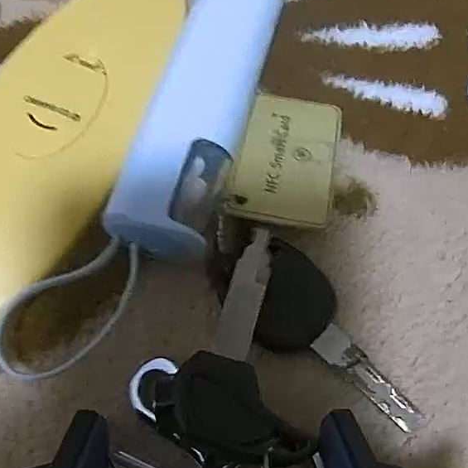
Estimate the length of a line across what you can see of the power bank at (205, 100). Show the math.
Physical span: about 2.7 cm
Edges: (157, 83), (248, 116)
Span in the image = sqrt((248 - 157)^2 + (116 - 83)^2) = 97 px
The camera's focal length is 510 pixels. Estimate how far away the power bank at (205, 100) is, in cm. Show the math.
Distance = focal length * physical span / span in the image = 510 * 2.7 / 97 = 14.2 cm
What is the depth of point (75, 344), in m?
0.14
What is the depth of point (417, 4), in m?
0.17
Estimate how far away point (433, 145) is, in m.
0.15
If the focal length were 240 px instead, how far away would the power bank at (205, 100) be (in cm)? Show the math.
Distance = focal length * physical span / span in the image = 240 * 2.7 / 97 = 6.7 cm
